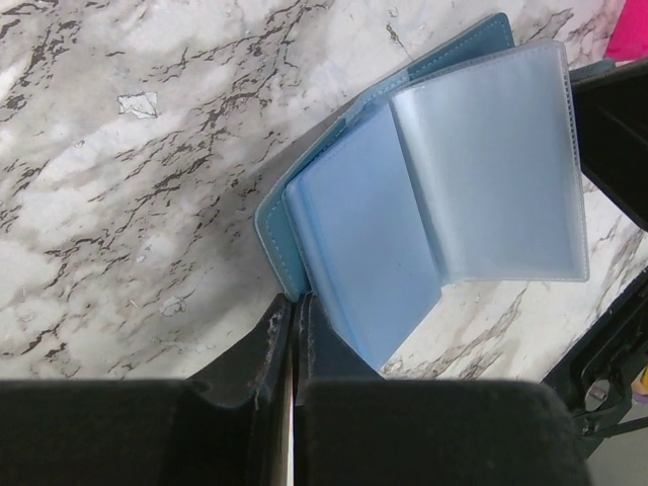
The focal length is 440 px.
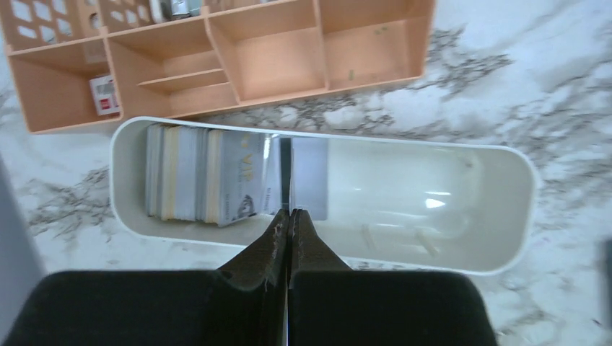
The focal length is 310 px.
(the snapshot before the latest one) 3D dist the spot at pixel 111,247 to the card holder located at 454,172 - 126 mm
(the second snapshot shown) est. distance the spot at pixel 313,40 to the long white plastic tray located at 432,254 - 231 mm
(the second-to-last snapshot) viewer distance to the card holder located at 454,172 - 171 mm
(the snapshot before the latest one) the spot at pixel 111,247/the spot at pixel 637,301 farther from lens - the spot at pixel 637,301
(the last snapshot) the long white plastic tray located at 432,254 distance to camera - 304 mm
